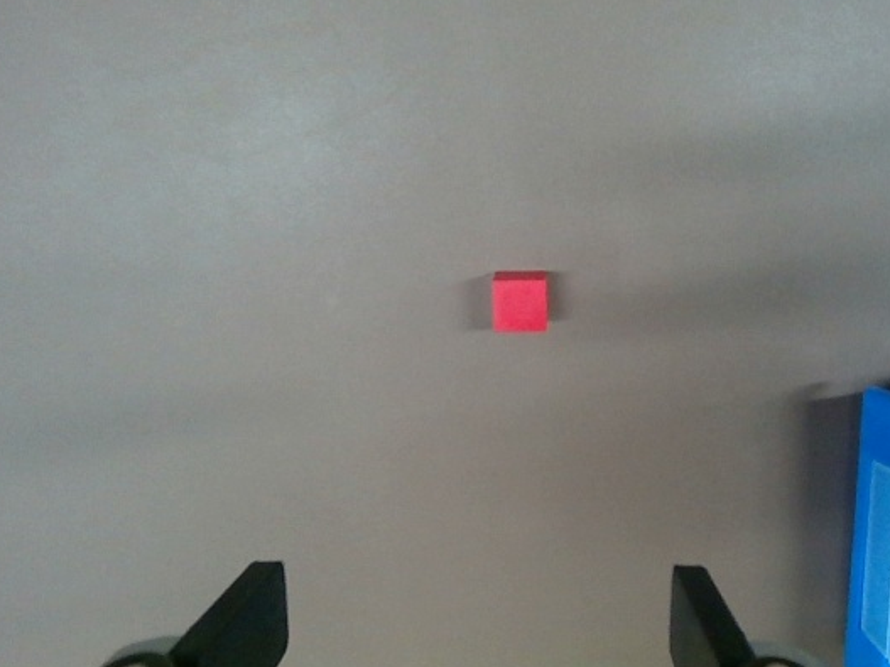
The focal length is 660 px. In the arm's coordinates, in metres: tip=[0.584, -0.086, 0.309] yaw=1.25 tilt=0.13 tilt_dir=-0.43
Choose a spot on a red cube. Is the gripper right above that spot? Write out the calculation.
Red cube: at (519, 301)
Where the gripper would land: (514, 356)
Gap right in the image: about 0.004 m
Gap up in the image: about 0.041 m
Image right, in the arm's axes = (cos(yaw), sin(yaw)) = (cos(1.25), sin(1.25)) = (0.315, 0.949)
Image up, in the arm's axes = (-sin(yaw), cos(yaw)) = (-0.949, 0.315)
Move = gap right * image right + gap up * image up = 0.004 * (0.315, 0.949) + 0.041 * (-0.949, 0.315) = (-0.038, 0.017) m
New position = tip + move = (0.584, -0.086) + (-0.038, 0.017) = (0.546, -0.069) m
Distance to move = sqrt((-0.038)^2 + 0.017^2) = 0.042 m
Lined up (within 0.02 m)? 0.042 >= 0.02, so no
